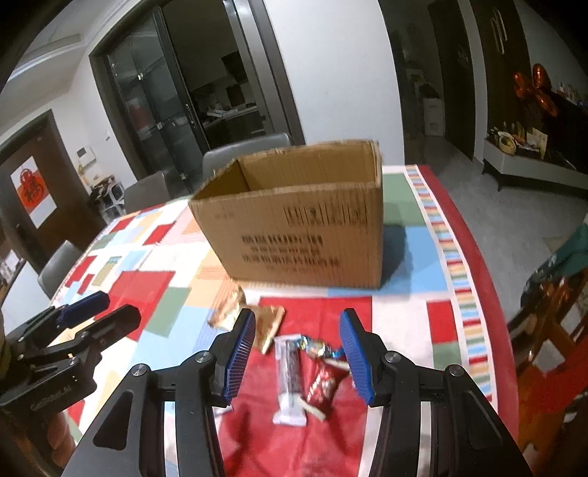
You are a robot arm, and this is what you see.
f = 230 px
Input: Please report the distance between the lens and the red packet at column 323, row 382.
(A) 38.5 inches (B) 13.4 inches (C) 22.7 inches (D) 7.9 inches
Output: D
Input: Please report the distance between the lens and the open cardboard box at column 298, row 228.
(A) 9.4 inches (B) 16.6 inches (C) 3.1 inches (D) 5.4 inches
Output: A
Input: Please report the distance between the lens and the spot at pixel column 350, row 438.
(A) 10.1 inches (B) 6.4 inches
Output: B
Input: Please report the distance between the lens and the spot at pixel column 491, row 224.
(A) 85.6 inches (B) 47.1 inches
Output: B
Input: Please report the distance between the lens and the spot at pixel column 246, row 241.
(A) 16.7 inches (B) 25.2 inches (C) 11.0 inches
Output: C
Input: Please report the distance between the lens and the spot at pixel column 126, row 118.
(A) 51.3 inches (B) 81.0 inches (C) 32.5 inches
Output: A
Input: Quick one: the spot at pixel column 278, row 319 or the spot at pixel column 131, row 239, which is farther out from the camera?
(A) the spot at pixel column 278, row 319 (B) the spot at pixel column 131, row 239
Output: B
